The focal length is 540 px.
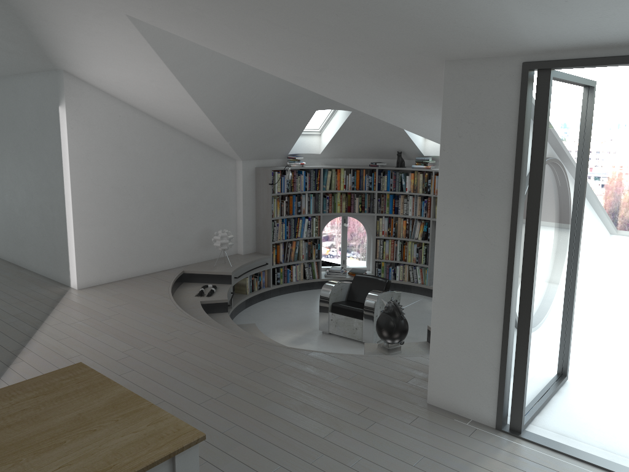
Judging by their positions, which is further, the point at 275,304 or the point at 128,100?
the point at 275,304

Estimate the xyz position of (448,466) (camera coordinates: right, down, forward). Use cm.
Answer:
(81, 149, 328)

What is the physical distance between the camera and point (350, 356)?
4840mm

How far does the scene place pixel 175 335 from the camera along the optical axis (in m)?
5.26

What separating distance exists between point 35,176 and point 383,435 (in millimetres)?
5697

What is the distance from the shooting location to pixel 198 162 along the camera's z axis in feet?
25.7

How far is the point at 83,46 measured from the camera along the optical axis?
5282mm

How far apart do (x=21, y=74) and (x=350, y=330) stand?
17.4 ft

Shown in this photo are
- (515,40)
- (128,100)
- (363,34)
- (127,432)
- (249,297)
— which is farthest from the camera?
(249,297)

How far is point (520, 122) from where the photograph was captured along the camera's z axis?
3.33m

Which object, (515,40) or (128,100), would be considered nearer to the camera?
(515,40)

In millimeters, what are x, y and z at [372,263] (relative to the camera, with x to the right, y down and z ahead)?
(1014, 773, 9509)

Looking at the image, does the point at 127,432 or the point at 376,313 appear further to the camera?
the point at 376,313

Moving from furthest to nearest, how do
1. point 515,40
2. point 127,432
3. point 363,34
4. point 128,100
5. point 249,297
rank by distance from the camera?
point 249,297 > point 128,100 > point 363,34 > point 515,40 > point 127,432

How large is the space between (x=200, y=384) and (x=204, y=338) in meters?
0.94

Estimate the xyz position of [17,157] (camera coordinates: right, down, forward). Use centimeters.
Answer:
(-400, -84, 734)

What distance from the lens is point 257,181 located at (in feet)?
28.0

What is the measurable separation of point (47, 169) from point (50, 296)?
1591mm

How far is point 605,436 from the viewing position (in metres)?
3.63

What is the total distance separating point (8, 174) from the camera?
7.60 metres

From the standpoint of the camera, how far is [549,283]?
71.4 feet

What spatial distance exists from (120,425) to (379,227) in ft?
23.4

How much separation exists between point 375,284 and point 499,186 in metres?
3.95
